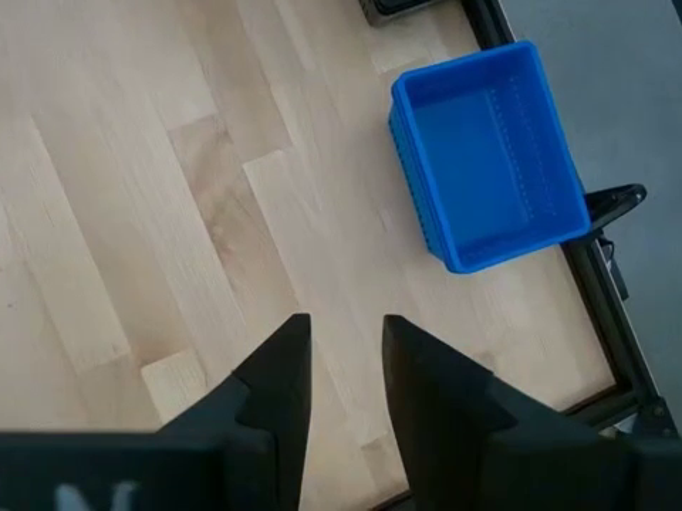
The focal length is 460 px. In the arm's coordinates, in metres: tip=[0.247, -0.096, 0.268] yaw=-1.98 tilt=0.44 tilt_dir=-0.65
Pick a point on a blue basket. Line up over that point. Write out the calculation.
Blue basket: at (489, 156)
Going straight down, the gripper lands at: (277, 299)
Gap right in the picture ≈ 0.182 m
Gap up in the picture ≈ 0.123 m
Picture right, in the arm's axes = (cos(yaw), sin(yaw)) = (cos(-1.98), sin(-1.98)) = (-0.398, -0.917)
Picture up, in the arm's axes = (-sin(yaw), cos(yaw)) = (0.917, -0.398)
Move = gap right * picture right + gap up * picture up = 0.182 * (-0.398, -0.917) + 0.123 * (0.917, -0.398) = (0.040, -0.216) m
New position = tip + move = (0.247, -0.096) + (0.040, -0.216) = (0.287, -0.312) m
Distance to move = sqrt(0.040^2 + (-0.216)^2) = 0.220 m
Lined up to begin with (within 0.02 m)? 0.220 >= 0.02, so no
